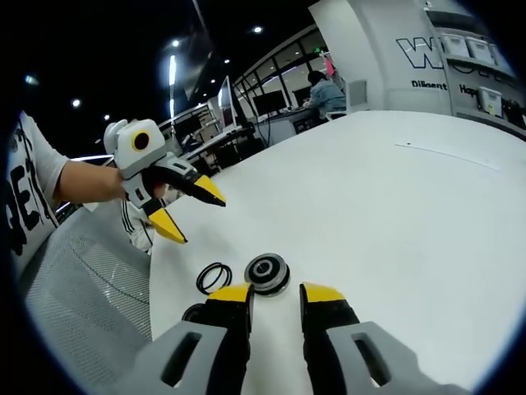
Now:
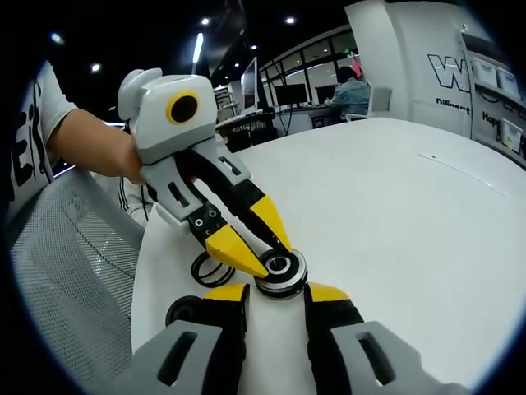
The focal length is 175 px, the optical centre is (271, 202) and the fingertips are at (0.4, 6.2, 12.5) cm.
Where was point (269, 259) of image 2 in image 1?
[256, 264]
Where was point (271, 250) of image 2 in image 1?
[257, 257]
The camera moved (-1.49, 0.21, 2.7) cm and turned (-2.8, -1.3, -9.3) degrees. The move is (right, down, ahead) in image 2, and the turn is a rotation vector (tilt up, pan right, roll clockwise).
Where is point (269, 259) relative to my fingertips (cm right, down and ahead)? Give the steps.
Same point in image 1: (256, 264)
Lens distortion: too large to triangulate
Depth by eye ≈ 13.1 cm
Right of the camera ≈ -0.1 cm
Down from the camera ≈ 4.5 cm
Offset = (right, down, depth) - fingertips = (-0.1, 4.5, 13.1) - (0.4, 6.2, 12.5) = (-0.5, -1.7, 0.6) cm
If I closed now, would that point be between the fingertips? maybe
